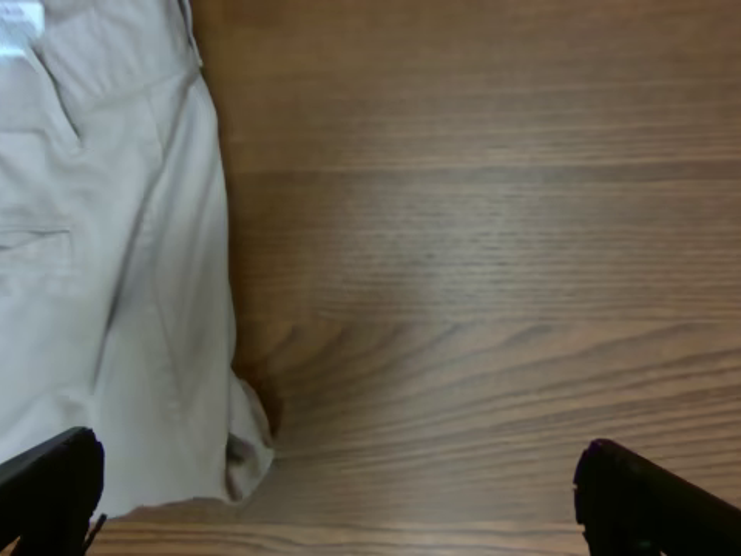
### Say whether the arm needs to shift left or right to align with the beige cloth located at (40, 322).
From what I can see, left.

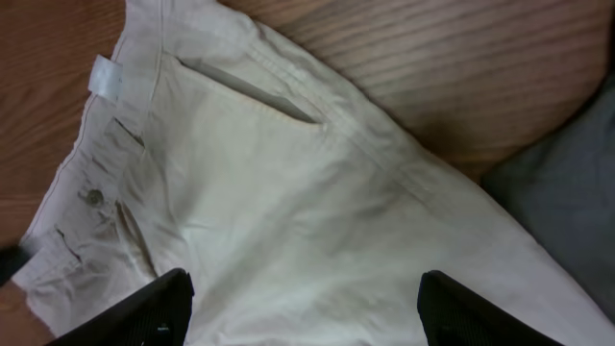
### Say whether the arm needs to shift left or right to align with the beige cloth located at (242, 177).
From what I can see, left.

